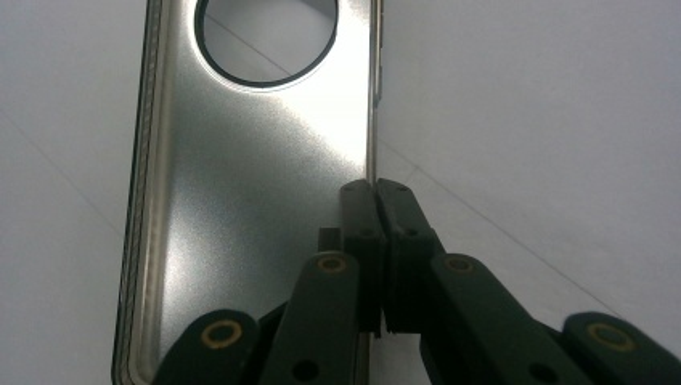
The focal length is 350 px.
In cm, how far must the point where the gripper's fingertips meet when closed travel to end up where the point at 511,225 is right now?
4.9

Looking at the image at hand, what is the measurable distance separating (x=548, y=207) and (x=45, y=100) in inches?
8.40

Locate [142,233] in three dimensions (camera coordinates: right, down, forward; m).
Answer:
(-0.055, 0.011, 0.096)

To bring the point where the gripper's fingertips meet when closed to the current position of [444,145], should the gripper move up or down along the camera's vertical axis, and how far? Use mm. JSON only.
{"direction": "up", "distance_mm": 23}

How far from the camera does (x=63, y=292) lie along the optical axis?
0.141 meters

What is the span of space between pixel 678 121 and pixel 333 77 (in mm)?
113

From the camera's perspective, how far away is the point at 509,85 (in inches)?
4.88

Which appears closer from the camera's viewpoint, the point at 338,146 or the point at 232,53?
the point at 338,146

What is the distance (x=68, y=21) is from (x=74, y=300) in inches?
5.05

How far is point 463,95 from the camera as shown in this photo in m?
0.126

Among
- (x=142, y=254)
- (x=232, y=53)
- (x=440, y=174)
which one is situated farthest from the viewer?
(x=232, y=53)

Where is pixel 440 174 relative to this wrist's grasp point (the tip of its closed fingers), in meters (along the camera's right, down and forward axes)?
(0.027, -0.013, 0.011)

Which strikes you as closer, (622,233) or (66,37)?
(622,233)

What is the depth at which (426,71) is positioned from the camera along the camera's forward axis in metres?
0.130

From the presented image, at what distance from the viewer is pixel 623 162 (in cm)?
11.4

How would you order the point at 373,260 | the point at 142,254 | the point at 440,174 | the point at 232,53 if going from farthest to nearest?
the point at 232,53, the point at 440,174, the point at 142,254, the point at 373,260

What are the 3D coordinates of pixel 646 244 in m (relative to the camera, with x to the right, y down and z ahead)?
(0.096, 0.017, 0.109)

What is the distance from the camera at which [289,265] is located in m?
0.095

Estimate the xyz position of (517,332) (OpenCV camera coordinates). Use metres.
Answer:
(0.027, 0.021, 0.053)

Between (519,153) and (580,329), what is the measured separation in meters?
0.077

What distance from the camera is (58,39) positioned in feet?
0.534

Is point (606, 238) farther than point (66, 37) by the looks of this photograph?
No

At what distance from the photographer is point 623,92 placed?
0.385ft

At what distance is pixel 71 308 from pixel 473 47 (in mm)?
187

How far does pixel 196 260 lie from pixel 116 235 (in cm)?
6.8

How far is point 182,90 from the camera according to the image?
0.337ft

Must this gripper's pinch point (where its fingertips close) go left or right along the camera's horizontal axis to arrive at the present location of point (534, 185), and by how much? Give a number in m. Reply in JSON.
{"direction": "right", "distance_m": 0.057}
